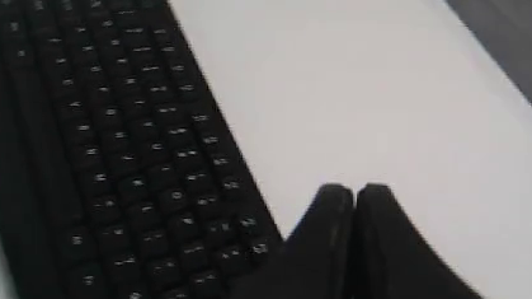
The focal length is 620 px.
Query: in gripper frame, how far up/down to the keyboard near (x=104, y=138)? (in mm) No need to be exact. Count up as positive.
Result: -94
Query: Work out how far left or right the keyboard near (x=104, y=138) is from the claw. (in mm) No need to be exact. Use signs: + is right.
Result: -149
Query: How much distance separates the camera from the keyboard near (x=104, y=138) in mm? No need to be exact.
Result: 394
